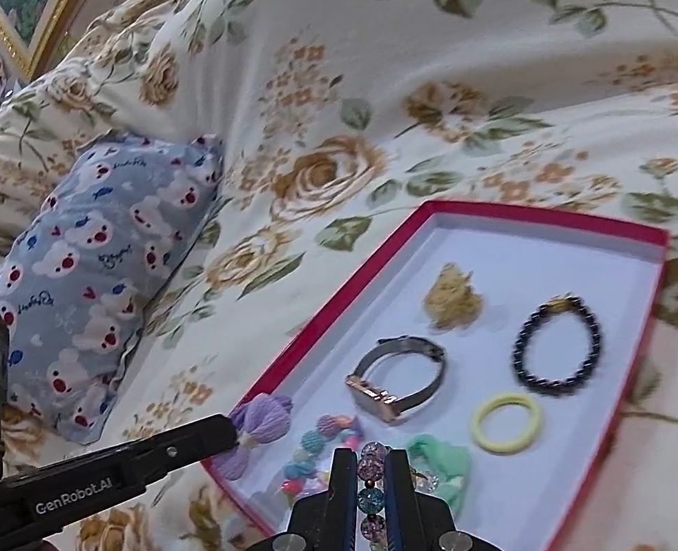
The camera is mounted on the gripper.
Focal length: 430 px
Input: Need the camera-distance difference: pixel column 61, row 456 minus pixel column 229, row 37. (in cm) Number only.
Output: -12.8
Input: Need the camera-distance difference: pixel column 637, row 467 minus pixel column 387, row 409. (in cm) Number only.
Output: -8.7
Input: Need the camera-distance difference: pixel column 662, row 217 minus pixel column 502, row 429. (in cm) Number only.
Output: 4.8
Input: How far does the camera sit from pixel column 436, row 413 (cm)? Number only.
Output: 23.4
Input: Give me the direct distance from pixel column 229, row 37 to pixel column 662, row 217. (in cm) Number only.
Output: 63.2
